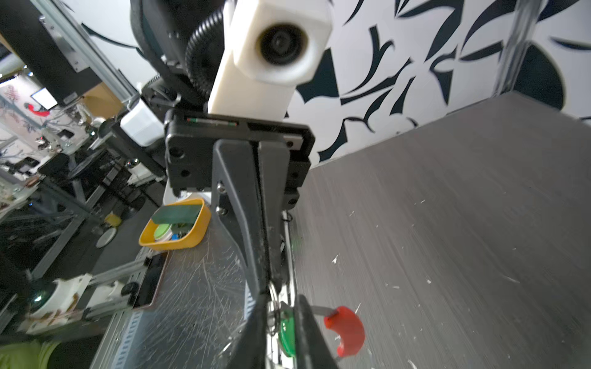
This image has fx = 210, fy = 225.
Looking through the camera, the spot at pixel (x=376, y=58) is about 0.573 metres away.
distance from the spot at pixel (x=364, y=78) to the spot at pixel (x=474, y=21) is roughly 0.283 metres
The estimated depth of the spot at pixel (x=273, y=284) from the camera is 0.096 metres.
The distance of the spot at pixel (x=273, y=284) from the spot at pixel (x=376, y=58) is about 0.663 metres.
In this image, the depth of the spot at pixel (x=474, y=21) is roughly 0.535 metres.
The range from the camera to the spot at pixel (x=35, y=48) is 0.487 metres.
